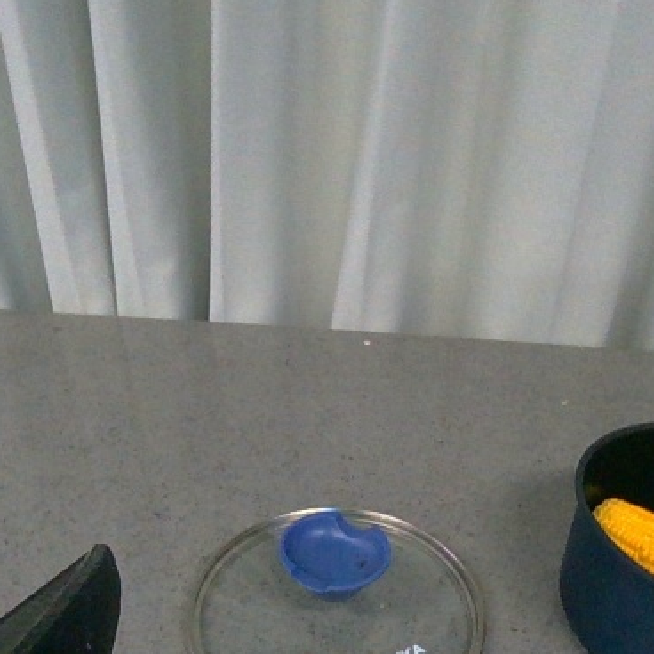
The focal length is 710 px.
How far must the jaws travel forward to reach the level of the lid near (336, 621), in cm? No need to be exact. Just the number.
22
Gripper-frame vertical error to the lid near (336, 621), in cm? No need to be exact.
down 23
